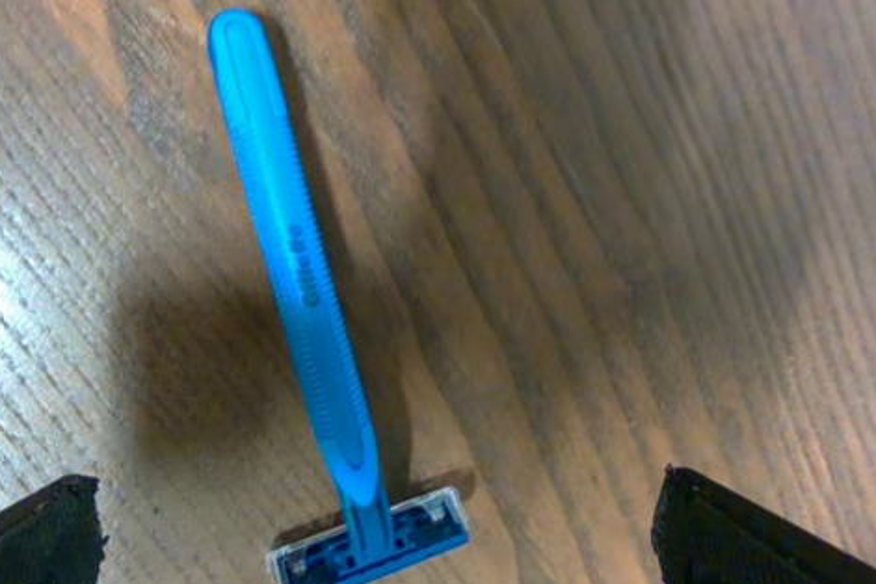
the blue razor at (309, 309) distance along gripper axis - 2.6 cm
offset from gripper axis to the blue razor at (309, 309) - 0.9 cm left; 2.1 cm up
